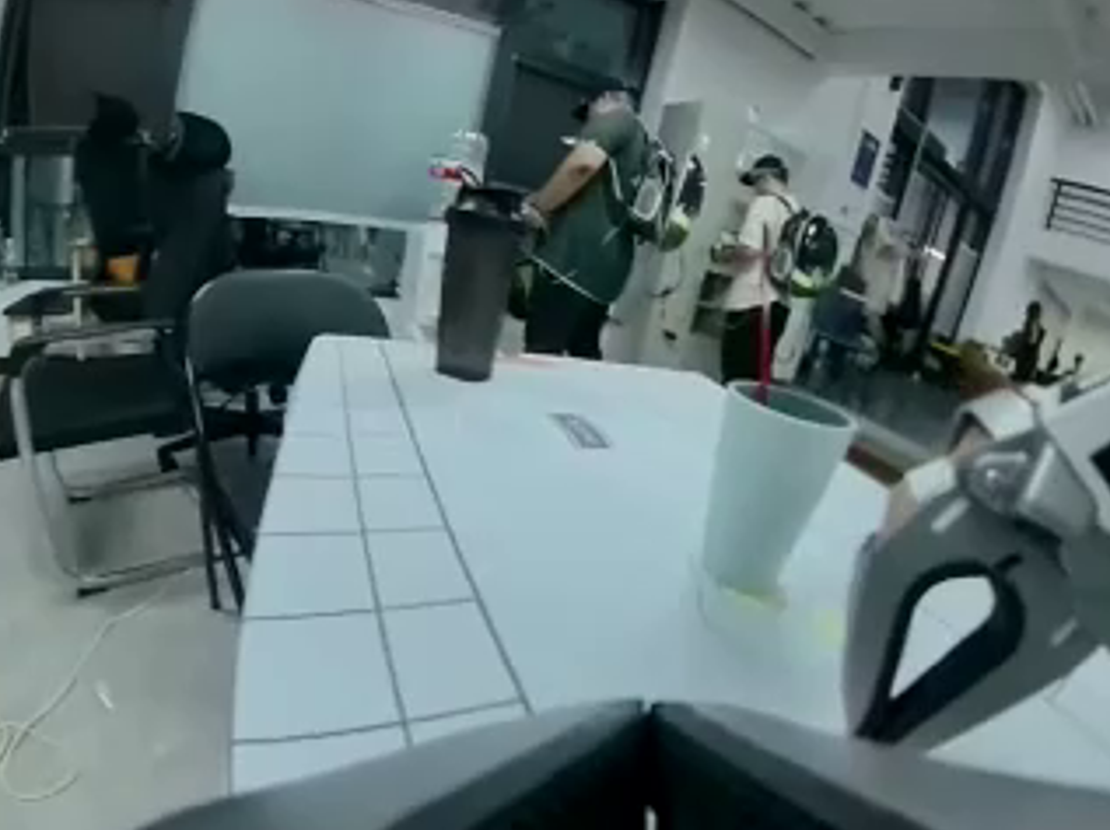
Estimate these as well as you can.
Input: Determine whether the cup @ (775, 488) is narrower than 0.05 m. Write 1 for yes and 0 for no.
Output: 0
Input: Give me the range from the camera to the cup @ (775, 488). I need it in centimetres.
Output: 31.4 cm.
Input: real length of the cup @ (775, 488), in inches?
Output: 5.7 in.
